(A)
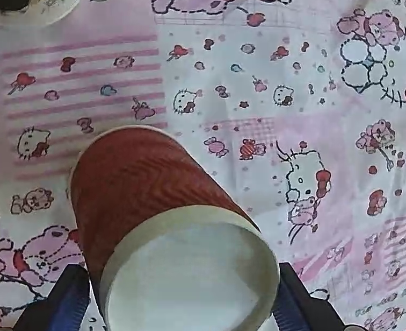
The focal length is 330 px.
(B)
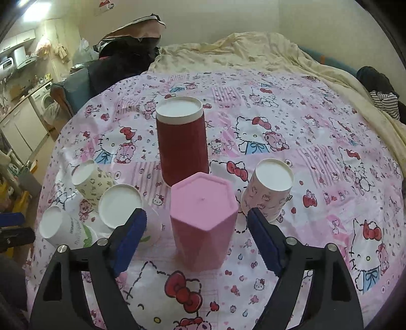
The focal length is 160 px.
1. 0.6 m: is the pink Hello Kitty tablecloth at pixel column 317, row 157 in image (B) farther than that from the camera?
No.
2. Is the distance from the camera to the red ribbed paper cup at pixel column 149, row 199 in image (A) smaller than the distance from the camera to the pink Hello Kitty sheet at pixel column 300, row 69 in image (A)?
Yes.
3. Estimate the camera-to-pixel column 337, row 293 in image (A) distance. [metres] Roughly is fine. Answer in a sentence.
From the lens, pixel column 337, row 293 in image (A) is about 0.28 m away.
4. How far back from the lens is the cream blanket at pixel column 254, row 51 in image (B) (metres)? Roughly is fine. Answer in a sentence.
The range from the camera to the cream blanket at pixel column 254, row 51 in image (B) is 0.91 m.
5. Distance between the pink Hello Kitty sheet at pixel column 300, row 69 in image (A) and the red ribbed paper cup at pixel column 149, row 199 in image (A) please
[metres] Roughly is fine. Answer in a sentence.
The 3D distance between the pink Hello Kitty sheet at pixel column 300, row 69 in image (A) and the red ribbed paper cup at pixel column 149, row 199 in image (A) comes to 0.20 m.
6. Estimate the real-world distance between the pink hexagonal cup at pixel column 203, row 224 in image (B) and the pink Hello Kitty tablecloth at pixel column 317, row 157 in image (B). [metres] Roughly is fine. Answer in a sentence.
The actual distance between the pink hexagonal cup at pixel column 203, row 224 in image (B) and the pink Hello Kitty tablecloth at pixel column 317, row 157 in image (B) is close to 0.29 m.
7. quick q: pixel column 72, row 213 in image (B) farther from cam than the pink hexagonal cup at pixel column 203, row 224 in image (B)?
Yes.
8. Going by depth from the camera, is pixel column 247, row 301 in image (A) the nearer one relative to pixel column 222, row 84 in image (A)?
Yes.
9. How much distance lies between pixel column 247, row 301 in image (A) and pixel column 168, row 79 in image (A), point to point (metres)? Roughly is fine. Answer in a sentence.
The Euclidean distance from pixel column 247, row 301 in image (A) to pixel column 168, row 79 in image (A) measures 0.15 m.
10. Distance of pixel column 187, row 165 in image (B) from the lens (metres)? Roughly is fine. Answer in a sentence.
The camera sees pixel column 187, row 165 in image (B) at a depth of 0.21 m.
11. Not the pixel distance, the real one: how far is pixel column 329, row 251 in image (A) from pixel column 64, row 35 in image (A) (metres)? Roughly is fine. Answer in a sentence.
The segment joining pixel column 329, row 251 in image (A) and pixel column 64, row 35 in image (A) has a length of 0.27 m.
